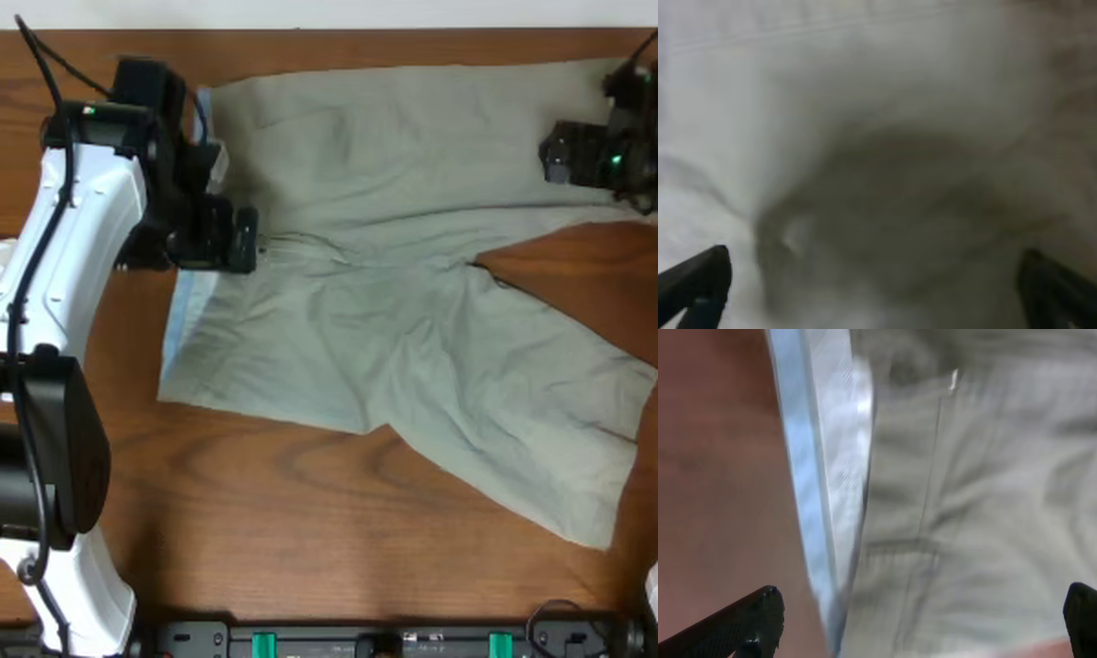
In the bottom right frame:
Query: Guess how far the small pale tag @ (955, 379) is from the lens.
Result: 17.4 cm
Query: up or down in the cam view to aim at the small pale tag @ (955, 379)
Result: up
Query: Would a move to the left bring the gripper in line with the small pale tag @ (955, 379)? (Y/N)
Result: N
